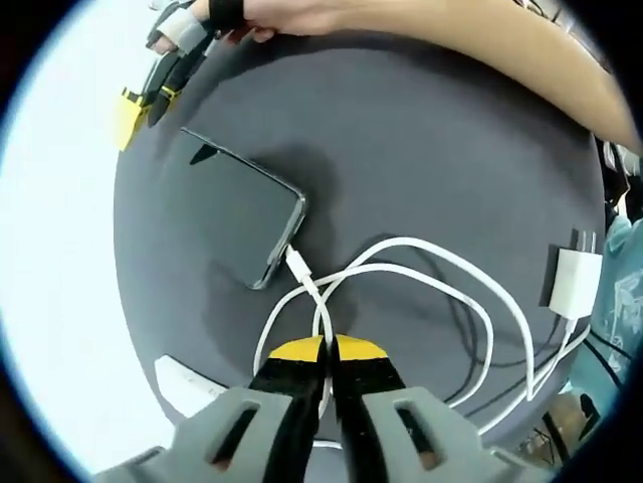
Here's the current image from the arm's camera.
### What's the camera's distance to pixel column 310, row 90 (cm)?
12.8 cm

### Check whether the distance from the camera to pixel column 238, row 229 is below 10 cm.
No

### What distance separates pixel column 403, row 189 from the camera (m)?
0.118 m

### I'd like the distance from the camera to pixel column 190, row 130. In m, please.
0.165 m

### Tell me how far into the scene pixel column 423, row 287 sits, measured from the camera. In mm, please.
120 mm

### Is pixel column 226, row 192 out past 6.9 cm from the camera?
Yes

